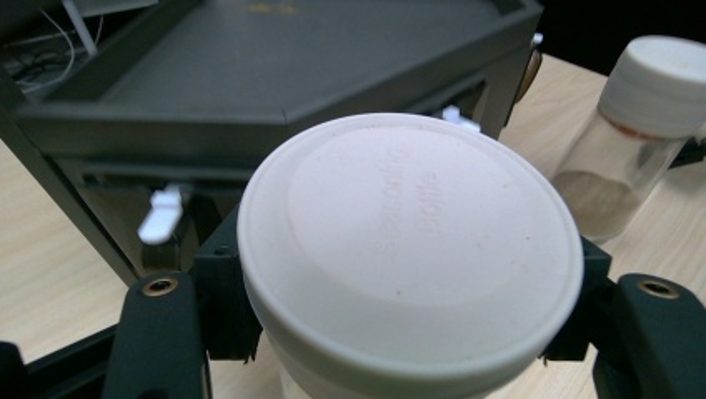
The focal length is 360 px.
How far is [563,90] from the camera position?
0.45 m

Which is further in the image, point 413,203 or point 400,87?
point 400,87

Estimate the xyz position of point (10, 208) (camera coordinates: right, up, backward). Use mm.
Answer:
(-274, -7, -287)

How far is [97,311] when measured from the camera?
0.22 m

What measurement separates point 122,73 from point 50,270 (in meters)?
0.15

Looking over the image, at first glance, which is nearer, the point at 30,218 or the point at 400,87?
the point at 400,87

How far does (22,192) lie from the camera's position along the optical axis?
301 millimetres

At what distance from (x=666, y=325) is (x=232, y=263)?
82 millimetres

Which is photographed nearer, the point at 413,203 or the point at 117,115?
the point at 413,203

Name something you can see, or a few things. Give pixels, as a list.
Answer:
- tray [250, 67]

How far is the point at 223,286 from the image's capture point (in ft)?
0.26

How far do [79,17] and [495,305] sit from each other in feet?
7.16

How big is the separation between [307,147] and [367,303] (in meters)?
0.04

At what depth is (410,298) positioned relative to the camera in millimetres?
62

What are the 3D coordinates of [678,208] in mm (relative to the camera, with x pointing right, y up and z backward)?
(277, -7, -306)

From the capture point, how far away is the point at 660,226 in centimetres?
29.0

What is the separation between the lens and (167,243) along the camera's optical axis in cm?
13.9

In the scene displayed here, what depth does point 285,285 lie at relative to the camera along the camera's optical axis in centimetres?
6.3
